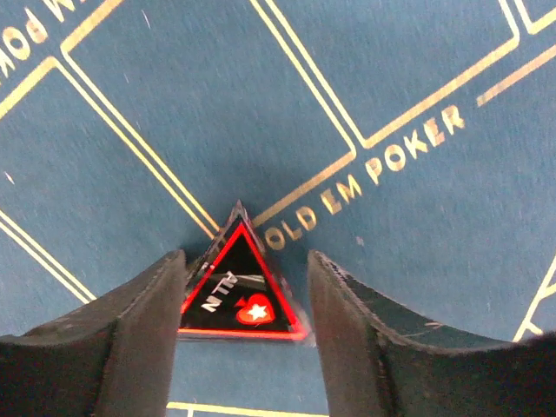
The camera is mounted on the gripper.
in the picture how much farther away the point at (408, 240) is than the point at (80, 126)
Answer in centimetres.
2.7 cm

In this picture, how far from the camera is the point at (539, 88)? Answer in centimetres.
13.7 cm

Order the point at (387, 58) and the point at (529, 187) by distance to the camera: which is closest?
the point at (387, 58)

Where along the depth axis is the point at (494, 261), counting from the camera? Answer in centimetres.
16.2 cm

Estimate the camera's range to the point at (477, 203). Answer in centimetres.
15.1 cm

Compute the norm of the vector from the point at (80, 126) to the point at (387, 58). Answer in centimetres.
10.8 cm

